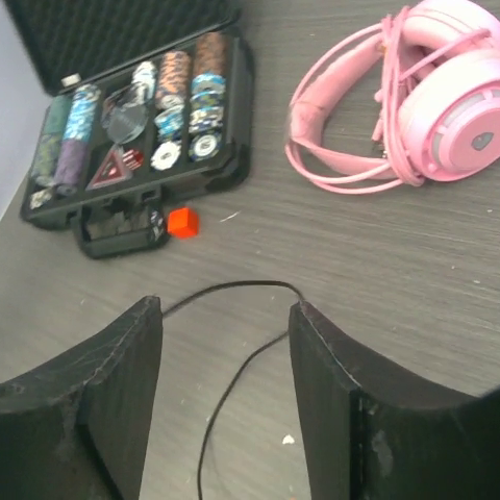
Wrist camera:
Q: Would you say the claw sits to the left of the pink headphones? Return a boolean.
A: true
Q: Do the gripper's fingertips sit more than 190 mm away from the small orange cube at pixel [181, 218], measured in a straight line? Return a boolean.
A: true
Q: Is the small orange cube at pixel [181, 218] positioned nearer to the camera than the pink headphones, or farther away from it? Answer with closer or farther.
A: farther
